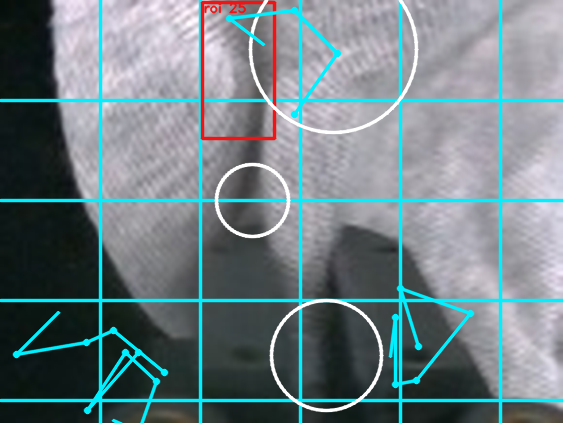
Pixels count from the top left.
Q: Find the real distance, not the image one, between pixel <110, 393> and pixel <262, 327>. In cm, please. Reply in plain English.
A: 2.2 centimeters or so.
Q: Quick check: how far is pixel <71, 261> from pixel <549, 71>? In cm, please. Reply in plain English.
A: My estimate is 6.1 centimeters.
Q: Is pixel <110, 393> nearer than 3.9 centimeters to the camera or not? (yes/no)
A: No
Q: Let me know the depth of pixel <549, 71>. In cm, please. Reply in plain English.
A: Its depth is about 9.6 centimeters.
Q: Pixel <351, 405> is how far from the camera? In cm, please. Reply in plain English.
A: Looks like 8.4 centimeters.
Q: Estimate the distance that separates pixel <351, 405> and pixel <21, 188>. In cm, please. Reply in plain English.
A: They're about 5.3 centimeters apart.
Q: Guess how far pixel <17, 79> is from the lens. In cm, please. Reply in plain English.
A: Maybe 10.2 centimeters.
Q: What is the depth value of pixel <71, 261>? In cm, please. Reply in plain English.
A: I'd say 10.5 centimeters.
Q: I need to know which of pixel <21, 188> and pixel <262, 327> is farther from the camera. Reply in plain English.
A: Pixel <21, 188> lies farther out.
